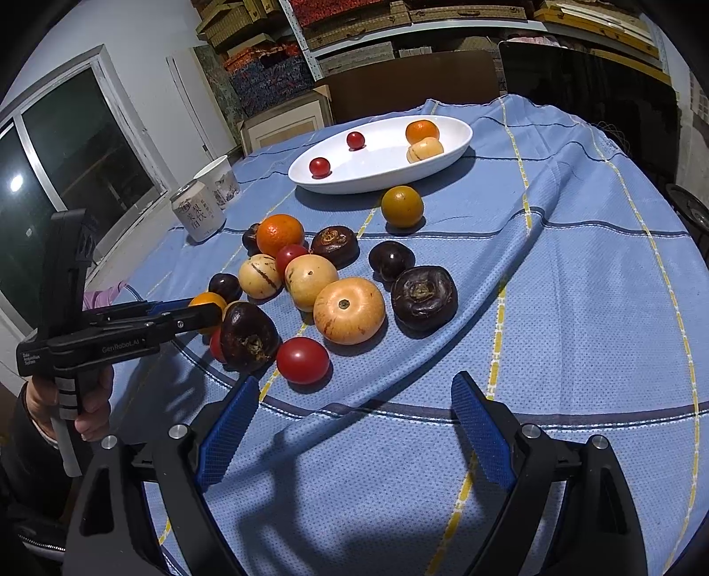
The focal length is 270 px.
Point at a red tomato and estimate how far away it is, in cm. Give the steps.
Position in the image: (303, 360)
Opposite edges: (286, 341), (319, 381)
Span in the image = √((319 − 286)² + (381 − 341)²) = 52 px
Physical span ≈ 3.1 cm
Depth = focal length × physical span ÷ span in the image = 270 × 3.1 ÷ 52 = 16.1 cm
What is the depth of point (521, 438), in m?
0.06
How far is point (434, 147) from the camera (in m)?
0.25
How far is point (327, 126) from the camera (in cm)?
118.2
